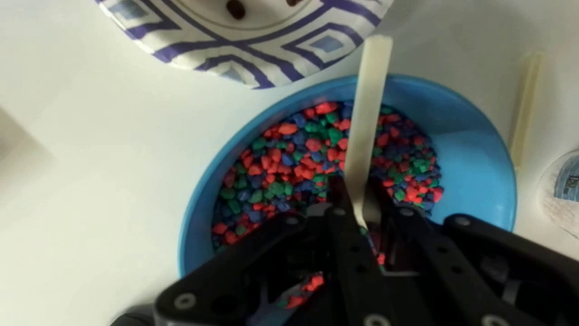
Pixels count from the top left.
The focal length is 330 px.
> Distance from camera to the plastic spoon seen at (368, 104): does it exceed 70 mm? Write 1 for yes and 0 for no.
1
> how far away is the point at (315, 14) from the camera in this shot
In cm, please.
17.5 cm
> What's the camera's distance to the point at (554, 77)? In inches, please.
9.1 in
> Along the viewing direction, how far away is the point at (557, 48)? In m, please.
0.223 m
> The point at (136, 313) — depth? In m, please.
0.229 m
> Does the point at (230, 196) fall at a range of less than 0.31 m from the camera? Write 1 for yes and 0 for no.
1
